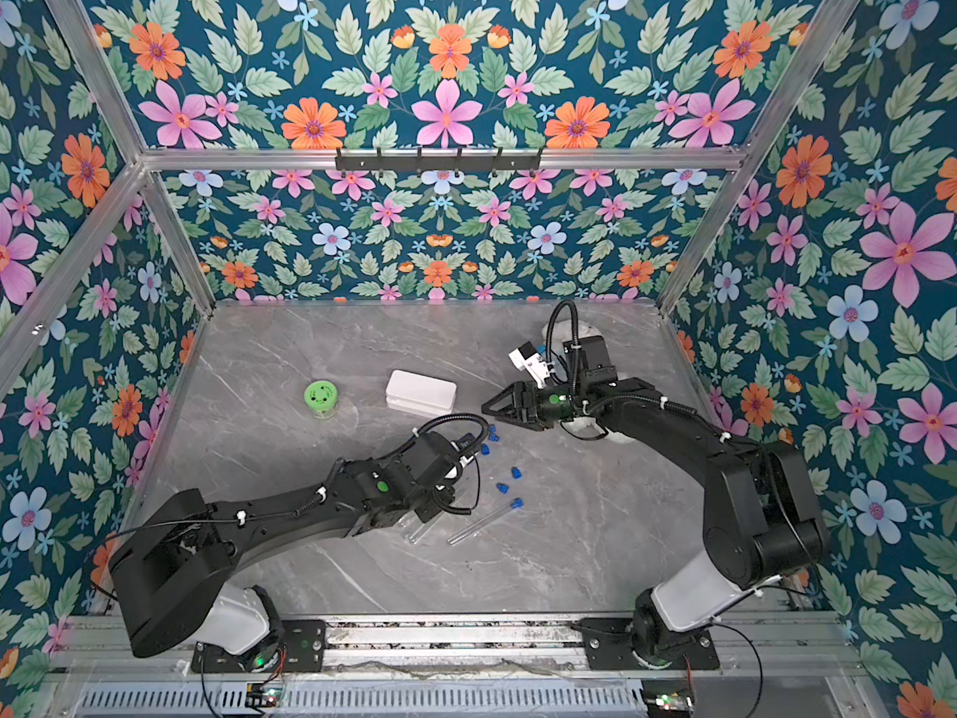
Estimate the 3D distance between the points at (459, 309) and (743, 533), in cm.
83.6
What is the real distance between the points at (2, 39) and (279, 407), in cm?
72.6
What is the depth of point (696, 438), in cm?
54.2
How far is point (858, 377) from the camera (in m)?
0.74
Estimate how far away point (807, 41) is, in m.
0.79
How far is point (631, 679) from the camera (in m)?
0.73
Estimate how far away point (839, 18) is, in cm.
75.6
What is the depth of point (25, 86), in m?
0.70
